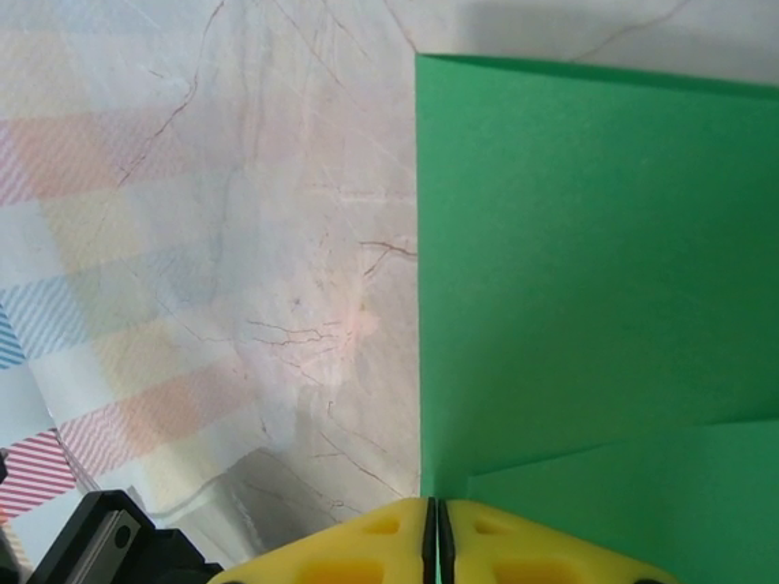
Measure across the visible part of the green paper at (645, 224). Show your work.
Physical span ≈ 3.8 cm
Edges: (645, 74), (645, 435)
Span in the image = 435 − 74 = 361 px
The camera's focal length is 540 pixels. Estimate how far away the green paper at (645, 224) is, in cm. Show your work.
Depth = focal length × physical span ÷ span in the image = 540 × 3.8 ÷ 361 = 5.7 cm
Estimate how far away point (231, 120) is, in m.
0.100
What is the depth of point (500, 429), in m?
0.077
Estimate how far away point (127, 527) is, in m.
0.154
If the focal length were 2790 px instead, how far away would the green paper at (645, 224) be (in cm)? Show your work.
Depth = focal length × physical span ÷ span in the image = 2790 × 3.8 ÷ 361 = 29.4 cm
